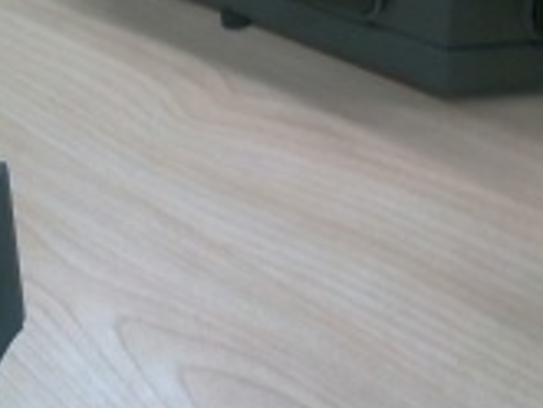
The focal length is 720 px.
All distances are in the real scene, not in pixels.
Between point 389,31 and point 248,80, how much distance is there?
0.065m

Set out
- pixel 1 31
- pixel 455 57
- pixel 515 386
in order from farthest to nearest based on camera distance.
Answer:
pixel 1 31, pixel 455 57, pixel 515 386

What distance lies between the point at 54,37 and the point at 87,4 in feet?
0.109

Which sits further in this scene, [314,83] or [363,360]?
[314,83]

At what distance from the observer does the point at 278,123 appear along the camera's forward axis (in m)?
0.282

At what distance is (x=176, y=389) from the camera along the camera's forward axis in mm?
198

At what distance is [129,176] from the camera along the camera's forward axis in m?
0.264

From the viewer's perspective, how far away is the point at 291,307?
21.6cm

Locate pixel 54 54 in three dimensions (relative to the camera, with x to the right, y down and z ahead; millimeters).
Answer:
(-100, -69, 327)

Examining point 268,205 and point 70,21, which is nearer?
point 268,205

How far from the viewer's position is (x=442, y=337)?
206mm

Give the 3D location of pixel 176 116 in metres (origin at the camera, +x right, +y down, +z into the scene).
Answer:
(-0.038, -0.035, 0.288)

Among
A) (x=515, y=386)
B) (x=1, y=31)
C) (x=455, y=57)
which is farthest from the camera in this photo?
(x=1, y=31)

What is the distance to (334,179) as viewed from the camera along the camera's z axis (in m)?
0.256

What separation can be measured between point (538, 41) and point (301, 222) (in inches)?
4.42

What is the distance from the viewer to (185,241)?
0.238 meters

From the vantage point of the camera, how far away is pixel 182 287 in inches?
8.81

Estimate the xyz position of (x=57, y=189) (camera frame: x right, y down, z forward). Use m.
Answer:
(-0.077, -0.006, 0.260)

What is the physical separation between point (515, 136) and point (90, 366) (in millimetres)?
171

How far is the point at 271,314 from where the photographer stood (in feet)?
0.706

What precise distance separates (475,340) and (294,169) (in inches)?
3.56

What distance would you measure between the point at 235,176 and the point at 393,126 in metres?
0.066

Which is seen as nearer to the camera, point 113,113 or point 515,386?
point 515,386
